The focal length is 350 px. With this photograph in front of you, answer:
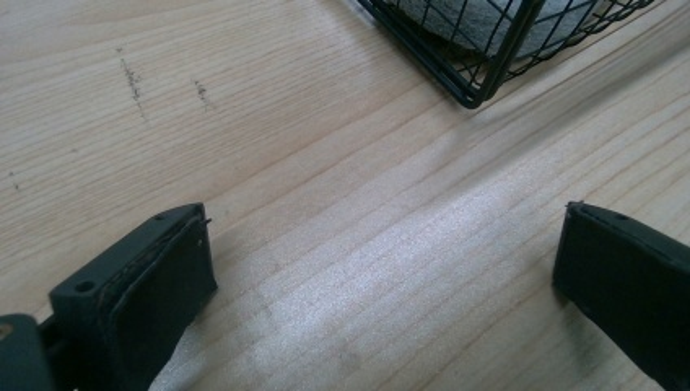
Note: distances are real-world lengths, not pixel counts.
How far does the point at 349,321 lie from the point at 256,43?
0.364ft

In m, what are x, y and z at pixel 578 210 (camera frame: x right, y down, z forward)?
(0.051, 0.003, 0.077)

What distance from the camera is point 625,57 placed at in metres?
0.134

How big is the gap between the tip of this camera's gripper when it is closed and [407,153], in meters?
0.024

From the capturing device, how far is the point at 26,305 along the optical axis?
3.80 inches

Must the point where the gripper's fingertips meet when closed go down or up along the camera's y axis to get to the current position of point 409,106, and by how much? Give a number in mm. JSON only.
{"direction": "up", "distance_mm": 39}

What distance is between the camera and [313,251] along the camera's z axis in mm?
102

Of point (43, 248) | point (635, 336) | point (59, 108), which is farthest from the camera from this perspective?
point (59, 108)

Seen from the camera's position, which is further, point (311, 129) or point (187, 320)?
point (311, 129)

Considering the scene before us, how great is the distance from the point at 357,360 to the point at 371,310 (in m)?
0.013

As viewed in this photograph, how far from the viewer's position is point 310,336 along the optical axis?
9.2 cm

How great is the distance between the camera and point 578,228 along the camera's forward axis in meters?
0.077

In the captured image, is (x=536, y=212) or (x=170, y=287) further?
(x=536, y=212)

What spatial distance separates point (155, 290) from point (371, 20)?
0.424 ft

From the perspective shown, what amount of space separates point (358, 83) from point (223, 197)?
0.063 metres

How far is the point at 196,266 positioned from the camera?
7.7cm

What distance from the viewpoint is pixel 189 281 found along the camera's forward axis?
75 mm

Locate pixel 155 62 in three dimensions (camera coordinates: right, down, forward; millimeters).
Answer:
(-74, -52, 136)

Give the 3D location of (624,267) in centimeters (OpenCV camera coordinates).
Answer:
(5.4, 1.4, 6.8)

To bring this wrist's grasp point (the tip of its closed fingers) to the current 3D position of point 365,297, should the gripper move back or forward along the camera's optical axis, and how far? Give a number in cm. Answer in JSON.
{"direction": "back", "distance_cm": 1.7}

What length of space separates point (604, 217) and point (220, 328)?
9.4 centimetres

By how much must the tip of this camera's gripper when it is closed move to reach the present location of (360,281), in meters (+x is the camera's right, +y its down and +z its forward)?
(-0.005, 0.016, -0.015)

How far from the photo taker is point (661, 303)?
0.203ft

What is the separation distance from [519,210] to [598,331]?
3.7 cm

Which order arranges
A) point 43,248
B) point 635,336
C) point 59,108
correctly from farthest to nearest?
point 59,108 → point 43,248 → point 635,336

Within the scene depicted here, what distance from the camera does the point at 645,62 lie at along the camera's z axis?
0.132 metres

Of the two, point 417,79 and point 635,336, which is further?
point 417,79
